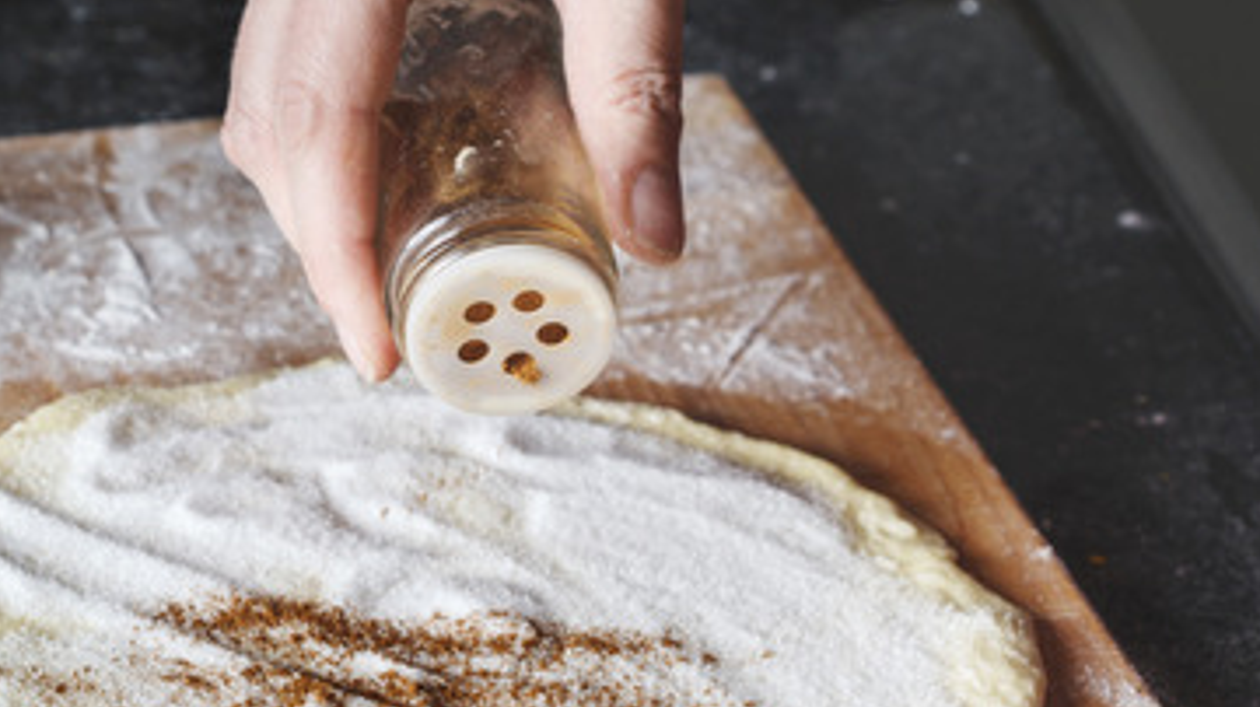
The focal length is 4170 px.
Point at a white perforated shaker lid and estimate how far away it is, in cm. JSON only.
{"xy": [509, 327], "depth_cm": 79.9}
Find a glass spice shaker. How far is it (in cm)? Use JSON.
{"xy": [491, 201], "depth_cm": 80.0}
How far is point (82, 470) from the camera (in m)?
0.934
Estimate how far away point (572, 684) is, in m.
0.891
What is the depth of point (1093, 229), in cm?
109.5
